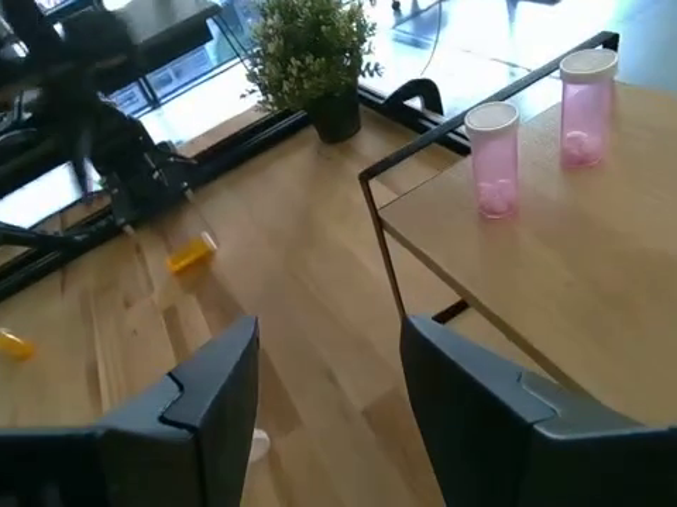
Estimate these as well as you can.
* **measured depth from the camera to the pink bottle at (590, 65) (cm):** 23.7
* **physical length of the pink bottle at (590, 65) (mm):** 65
